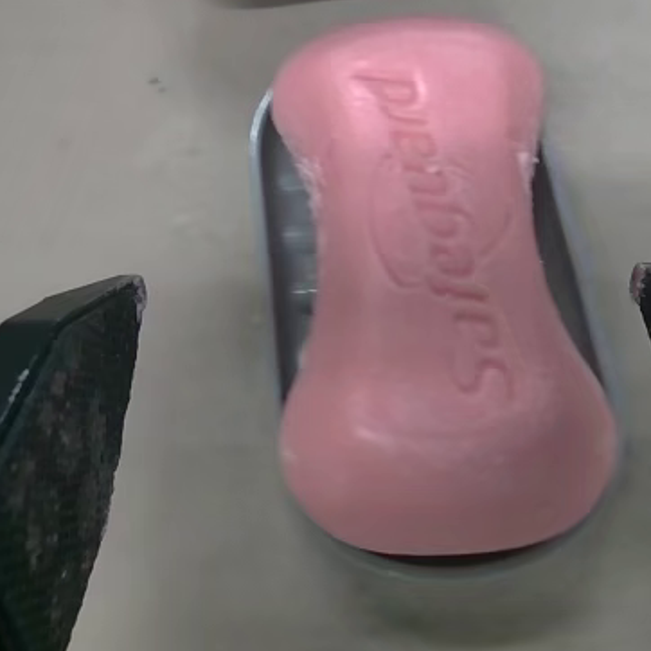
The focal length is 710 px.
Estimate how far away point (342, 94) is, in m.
0.112
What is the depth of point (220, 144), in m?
0.140
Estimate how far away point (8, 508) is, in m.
0.060
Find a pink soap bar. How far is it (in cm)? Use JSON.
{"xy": [448, 423], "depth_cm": 9.2}
